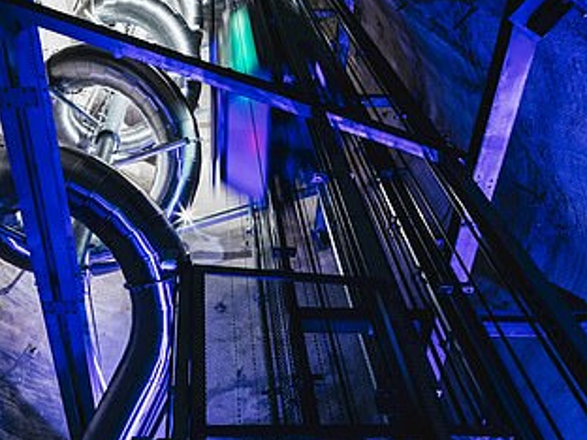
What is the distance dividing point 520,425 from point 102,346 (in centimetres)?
512

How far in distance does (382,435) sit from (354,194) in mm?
1565

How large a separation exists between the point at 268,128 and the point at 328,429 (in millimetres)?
5004

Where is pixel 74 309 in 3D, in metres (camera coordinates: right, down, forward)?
(-1.61, 0.66, 4.00)

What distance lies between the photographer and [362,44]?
5005 millimetres

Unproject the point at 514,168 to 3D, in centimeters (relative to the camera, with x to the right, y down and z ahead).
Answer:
(143, -34, 427)

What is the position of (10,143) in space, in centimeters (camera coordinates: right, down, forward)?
(-178, -49, 338)

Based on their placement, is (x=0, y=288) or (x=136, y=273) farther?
(x=0, y=288)

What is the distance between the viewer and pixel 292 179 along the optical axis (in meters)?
7.15

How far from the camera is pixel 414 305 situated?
3.42 m

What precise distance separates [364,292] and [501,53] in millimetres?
1508

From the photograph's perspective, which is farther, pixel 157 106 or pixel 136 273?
pixel 157 106

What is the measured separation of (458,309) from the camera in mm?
2885

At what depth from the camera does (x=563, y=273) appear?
405 centimetres

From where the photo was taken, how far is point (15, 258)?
4781 millimetres

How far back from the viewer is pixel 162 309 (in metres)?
4.66

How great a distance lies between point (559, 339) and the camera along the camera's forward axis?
2.60 meters

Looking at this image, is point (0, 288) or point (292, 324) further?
point (0, 288)

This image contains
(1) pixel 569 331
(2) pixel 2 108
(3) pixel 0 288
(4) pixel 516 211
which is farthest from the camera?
(3) pixel 0 288

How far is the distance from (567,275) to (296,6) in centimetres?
415

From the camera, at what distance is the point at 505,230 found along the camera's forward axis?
9.77 ft

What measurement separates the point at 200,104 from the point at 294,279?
7851mm

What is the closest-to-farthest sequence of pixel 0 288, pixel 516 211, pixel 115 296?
pixel 516 211, pixel 0 288, pixel 115 296
